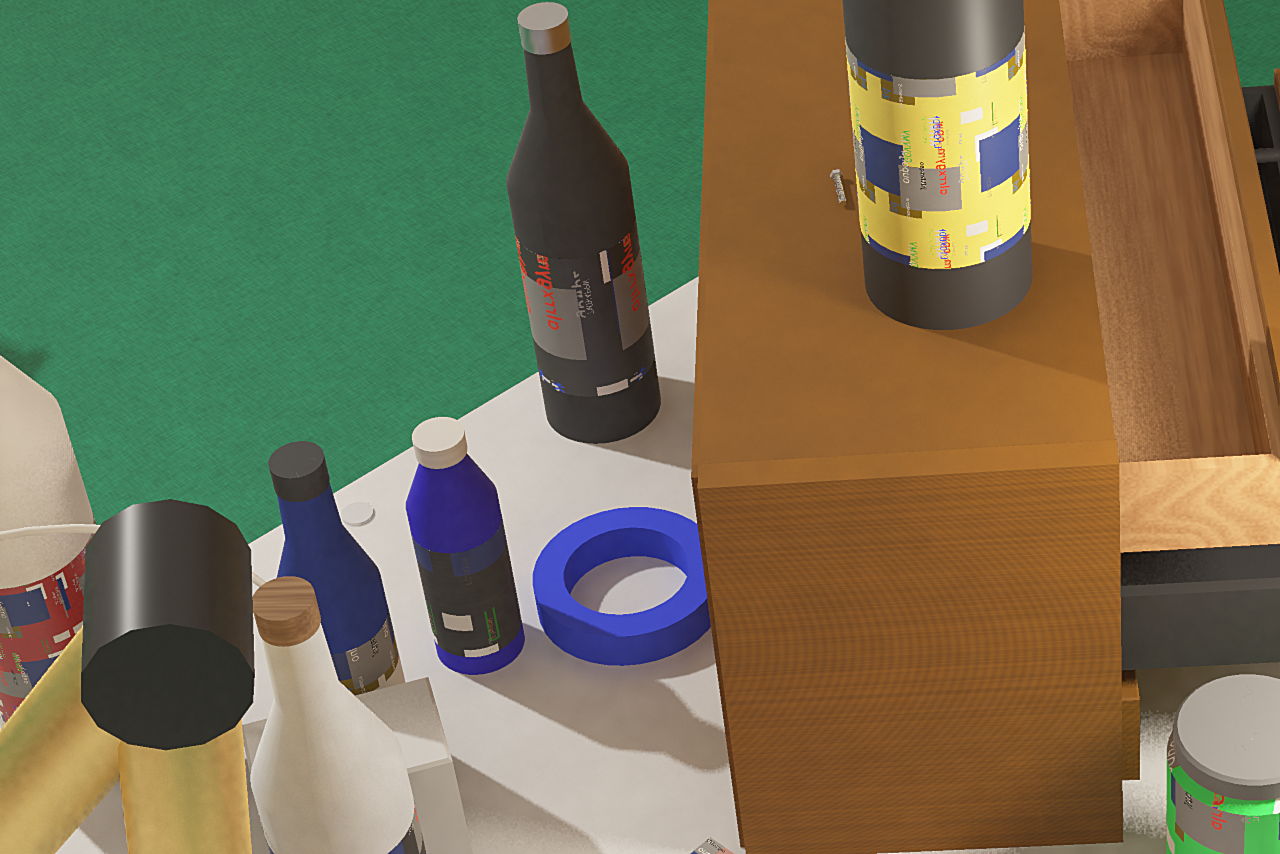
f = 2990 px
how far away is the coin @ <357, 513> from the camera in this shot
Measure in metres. 1.90
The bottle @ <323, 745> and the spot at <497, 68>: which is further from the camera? spot at <497, 68>
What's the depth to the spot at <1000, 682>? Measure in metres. 1.55
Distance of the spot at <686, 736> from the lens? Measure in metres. 1.72
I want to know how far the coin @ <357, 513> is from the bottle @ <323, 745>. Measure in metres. 0.47
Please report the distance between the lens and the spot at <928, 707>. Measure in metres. 1.56
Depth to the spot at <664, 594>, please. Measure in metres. 1.81
